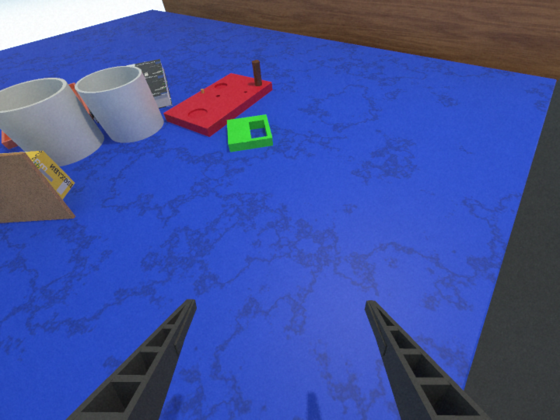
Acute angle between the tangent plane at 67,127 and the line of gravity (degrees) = 1
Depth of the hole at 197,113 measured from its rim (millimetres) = 3
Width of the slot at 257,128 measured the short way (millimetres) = 24
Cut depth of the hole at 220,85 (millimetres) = 4
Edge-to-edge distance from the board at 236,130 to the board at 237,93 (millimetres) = 10
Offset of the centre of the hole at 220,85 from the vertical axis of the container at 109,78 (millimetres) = 172
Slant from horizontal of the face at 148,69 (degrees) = 0
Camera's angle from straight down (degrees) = 40
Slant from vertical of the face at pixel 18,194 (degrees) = 11
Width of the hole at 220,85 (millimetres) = 26
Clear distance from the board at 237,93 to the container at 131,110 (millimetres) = 5
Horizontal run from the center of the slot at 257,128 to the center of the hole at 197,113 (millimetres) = 119
